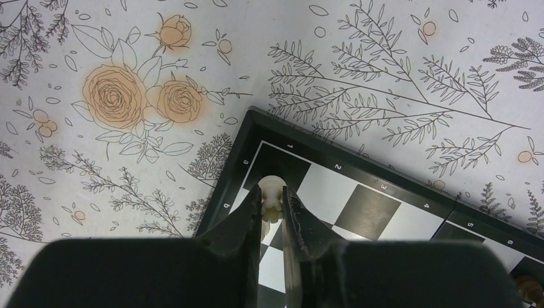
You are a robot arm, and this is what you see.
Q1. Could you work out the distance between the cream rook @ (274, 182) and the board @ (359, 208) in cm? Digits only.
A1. 5.9

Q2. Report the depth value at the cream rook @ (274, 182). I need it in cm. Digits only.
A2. 15.8

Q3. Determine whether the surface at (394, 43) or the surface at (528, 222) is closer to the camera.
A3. surface at (394, 43)

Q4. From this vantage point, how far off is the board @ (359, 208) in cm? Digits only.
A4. 17.5

